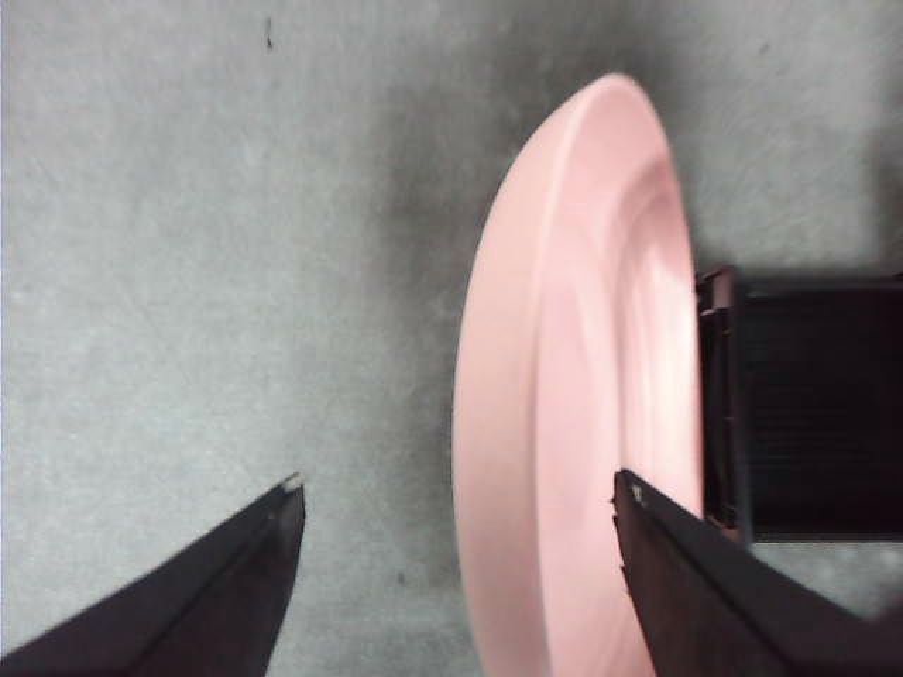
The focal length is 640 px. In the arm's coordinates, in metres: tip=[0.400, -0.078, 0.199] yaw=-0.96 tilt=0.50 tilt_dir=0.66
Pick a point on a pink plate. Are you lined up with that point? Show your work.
Pink plate: at (579, 384)
Where the gripper would land: (468, 488)
Gap right in the image ≈ 0.040 m
Gap up in the image ≈ 0.029 m
Image right, in the arm's axes = (cos(yaw), sin(yaw)) = (cos(-0.96), sin(-0.96)) = (0.574, -0.819)
Image up, in the arm's axes = (-sin(yaw), cos(yaw)) = (0.819, 0.574)
Move = gap right × image right + gap up × image up = 0.040 × (0.574, -0.819) + 0.029 × (0.819, 0.574) = (0.047, -0.016) m
New position = tip + move = (0.400, -0.078) + (0.047, -0.016) = (0.447, -0.094) m
Length of the move = √(0.047² + (-0.016)²) = 0.050 m
Lined up (within 0.02 m)? 0.050 ≥ 0.02, so no
